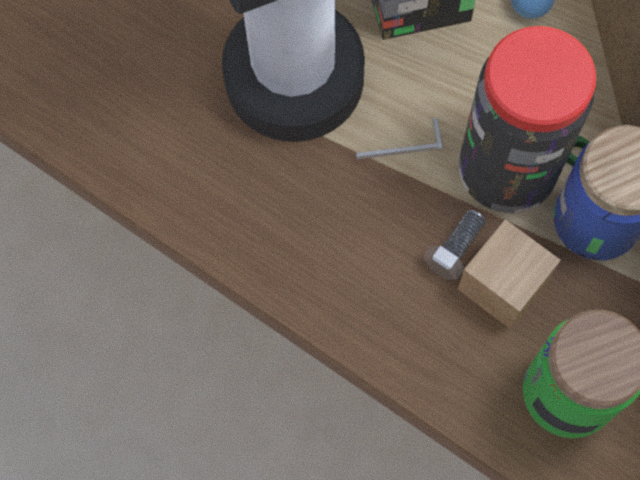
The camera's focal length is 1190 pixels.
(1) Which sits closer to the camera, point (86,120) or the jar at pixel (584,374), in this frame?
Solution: the jar at pixel (584,374)
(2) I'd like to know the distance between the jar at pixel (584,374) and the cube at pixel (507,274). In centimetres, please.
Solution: 10.7 cm
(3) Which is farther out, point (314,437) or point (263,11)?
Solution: point (314,437)
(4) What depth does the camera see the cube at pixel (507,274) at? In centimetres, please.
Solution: 78.4 cm
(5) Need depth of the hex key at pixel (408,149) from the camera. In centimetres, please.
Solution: 85.7 cm
